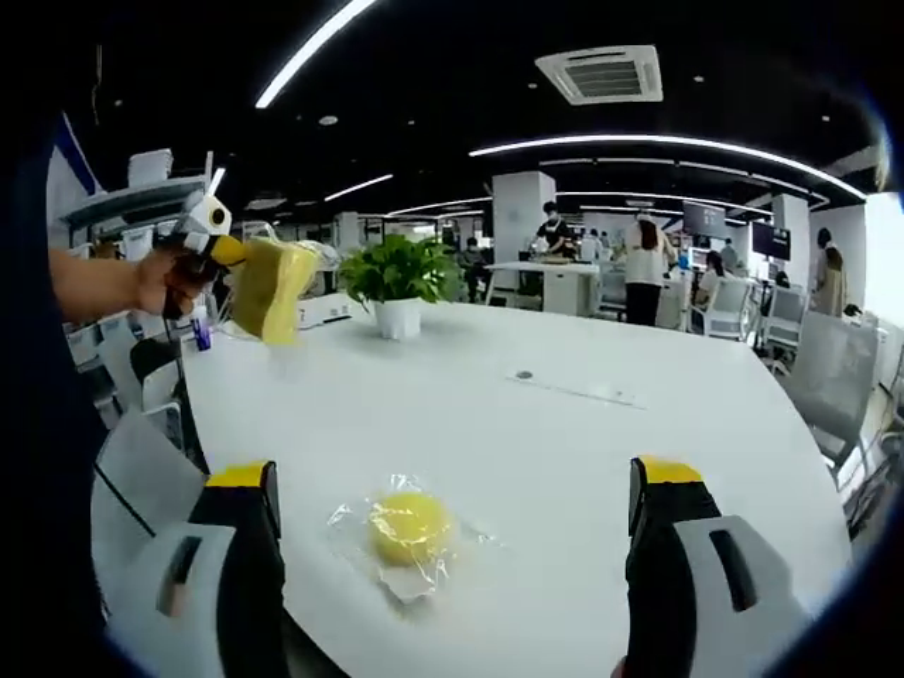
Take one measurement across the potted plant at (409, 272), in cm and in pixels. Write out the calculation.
True size ≈ 27.3 cm
Endpoints: (373, 303), (443, 245)
Size in pixels = √((443 − 373)² + (303 − 245)²) = 91 px
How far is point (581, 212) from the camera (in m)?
5.590
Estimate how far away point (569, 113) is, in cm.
252.4
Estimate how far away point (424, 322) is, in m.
1.112
